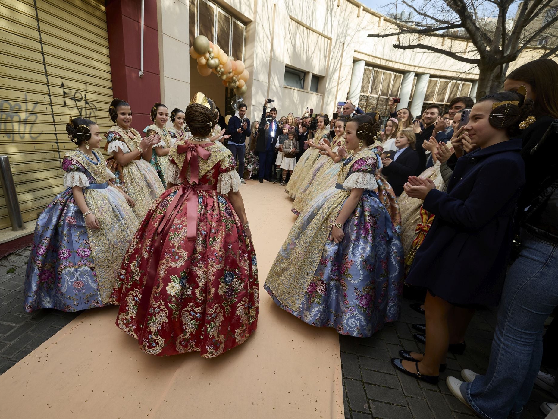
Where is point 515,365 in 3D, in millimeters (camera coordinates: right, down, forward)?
(1385, 911, 1493)

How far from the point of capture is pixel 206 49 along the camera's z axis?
596cm

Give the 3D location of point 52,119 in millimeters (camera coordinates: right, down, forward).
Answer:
(-3451, -1374, 3966)

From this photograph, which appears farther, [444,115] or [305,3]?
[305,3]

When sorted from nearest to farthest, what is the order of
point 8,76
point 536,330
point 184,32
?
point 536,330, point 8,76, point 184,32

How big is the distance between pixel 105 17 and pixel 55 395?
5.80m

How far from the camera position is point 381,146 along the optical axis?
2.51 m

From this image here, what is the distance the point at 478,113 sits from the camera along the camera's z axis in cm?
153

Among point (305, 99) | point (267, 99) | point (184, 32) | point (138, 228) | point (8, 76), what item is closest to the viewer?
point (138, 228)

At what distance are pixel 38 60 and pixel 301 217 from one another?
449cm

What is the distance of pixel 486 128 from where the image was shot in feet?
4.93

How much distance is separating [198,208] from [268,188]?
5.46 metres

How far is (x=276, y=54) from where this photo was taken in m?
9.52

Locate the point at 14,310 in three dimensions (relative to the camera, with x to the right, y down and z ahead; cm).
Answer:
(-236, 90, 232)

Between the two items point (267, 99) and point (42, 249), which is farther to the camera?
point (267, 99)

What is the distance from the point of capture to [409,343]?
2.29 meters

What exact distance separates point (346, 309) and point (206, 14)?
785 centimetres

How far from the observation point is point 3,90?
340 cm

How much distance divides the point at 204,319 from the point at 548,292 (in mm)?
2067

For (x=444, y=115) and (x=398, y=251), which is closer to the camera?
(x=398, y=251)

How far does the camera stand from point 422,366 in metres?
1.94

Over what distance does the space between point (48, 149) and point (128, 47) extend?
234 cm

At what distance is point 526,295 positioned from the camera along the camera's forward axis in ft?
4.72
